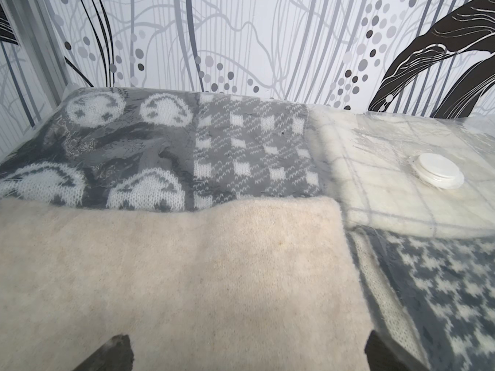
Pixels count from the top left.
Please tell me how far I should go up or down in the gripper's own frame to center on the round white valve disc. Give it in inches. -> up by 0.2
How far apart sideways are the gripper tips and the beige folded textile, and in what direction? Give it in inches. -> left by 2.2
Is the target, the round white valve disc, left or right of where the fingers are? -> right
How far away along the pointing direction is the round white valve disc from the gripper fingertips? Give it in inches. Leave out the unit. -> 6.9
Would the beige folded textile remain out ahead of the end effector after it moves 0.96 inches forward? Write 1 for yes and 0 for no. -> 1
